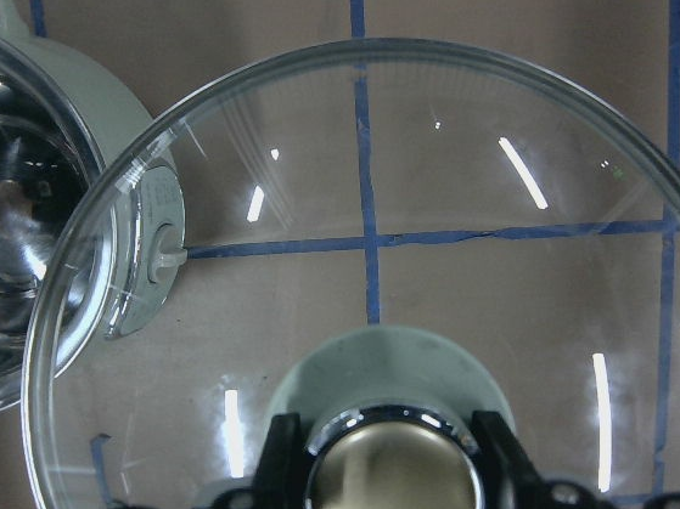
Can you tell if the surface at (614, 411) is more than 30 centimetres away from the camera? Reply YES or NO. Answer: YES
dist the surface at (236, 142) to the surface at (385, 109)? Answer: 11.4 centimetres
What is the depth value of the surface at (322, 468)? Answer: 13.0 centimetres
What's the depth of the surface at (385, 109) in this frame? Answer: 41.6 centimetres
